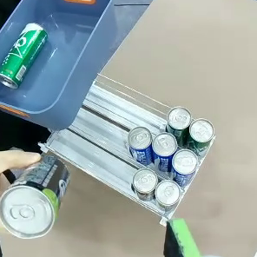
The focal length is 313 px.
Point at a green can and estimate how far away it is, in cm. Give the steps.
Location: (21, 55)
Edges: (4, 84), (40, 26)
Size in pixels = √((40 - 4)² + (84 - 26)²) = 68 px
True size ≈ 13.5 cm
Depth = focal length × true size / size in pixels = 313 × 13.5 / 68 = 62.1 cm
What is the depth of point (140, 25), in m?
0.91
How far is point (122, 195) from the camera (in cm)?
74.1
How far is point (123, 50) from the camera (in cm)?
88.4
